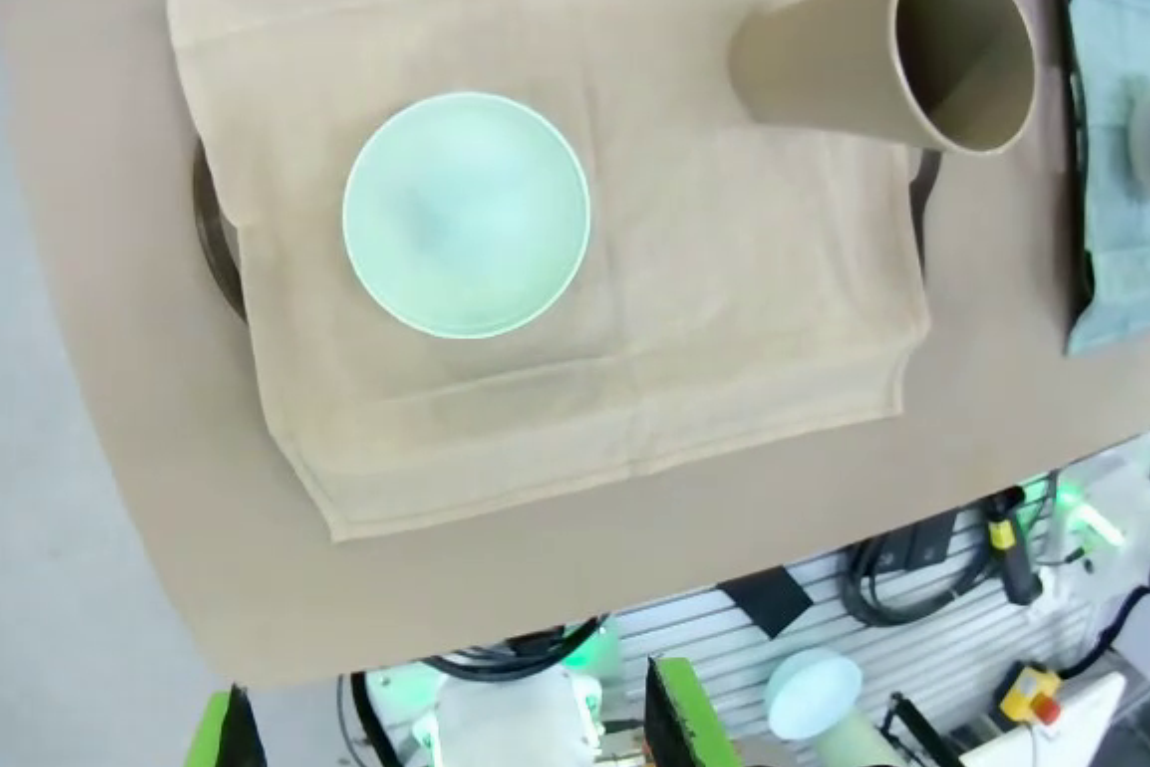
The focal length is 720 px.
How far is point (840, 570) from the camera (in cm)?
69.5
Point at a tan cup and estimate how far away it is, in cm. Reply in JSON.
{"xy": [895, 54], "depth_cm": 20.7}
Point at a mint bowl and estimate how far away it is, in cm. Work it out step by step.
Location: (467, 214)
Opposite edges: (341, 215), (588, 215)
Span in the image = 588 − 341 = 247 px
Real span ≈ 11.6 cm
Depth = focal length × real span / span in the image = 720 × 11.6 / 247 = 33.8 cm
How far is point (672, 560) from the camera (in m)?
0.482
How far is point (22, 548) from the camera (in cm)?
132.5
